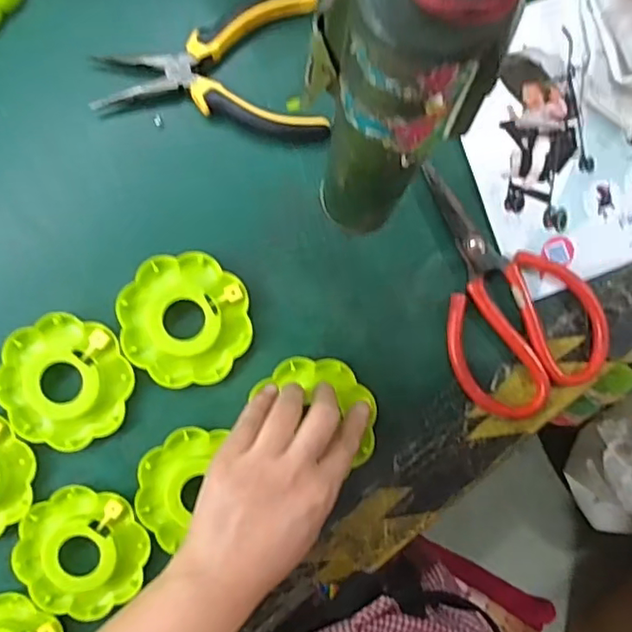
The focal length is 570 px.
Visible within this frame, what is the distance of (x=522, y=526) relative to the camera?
42.99 inches

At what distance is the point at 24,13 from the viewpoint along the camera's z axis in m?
0.39

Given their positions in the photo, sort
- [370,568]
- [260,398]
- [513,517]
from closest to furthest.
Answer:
[260,398] → [370,568] → [513,517]

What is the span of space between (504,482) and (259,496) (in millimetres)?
922

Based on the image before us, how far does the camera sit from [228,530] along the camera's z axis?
11.88 inches

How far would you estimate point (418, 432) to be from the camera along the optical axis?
39.7 cm

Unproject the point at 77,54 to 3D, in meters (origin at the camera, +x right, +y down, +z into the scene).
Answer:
(-0.159, -0.169, 0.393)

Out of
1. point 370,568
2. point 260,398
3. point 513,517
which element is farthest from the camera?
point 513,517

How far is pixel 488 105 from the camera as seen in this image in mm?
418

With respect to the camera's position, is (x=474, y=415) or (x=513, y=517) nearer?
(x=474, y=415)

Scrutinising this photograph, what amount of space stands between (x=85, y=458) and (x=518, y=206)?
1.122 feet

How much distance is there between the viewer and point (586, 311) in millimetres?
414

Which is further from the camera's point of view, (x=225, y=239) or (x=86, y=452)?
(x=225, y=239)

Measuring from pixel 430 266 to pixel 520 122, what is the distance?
11.4cm

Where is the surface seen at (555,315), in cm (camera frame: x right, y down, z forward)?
(16.6, 0.3, 41.4)

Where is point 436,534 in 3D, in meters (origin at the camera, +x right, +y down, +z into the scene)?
(0.236, 0.437, 1.100)

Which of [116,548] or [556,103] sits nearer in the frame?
[116,548]

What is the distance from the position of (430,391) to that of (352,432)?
7.6cm

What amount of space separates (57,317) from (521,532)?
1.01 m

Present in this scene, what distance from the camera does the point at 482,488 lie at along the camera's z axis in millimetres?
1100

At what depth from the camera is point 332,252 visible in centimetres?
40.2

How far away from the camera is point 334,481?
324 mm

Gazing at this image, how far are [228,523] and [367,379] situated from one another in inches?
5.65
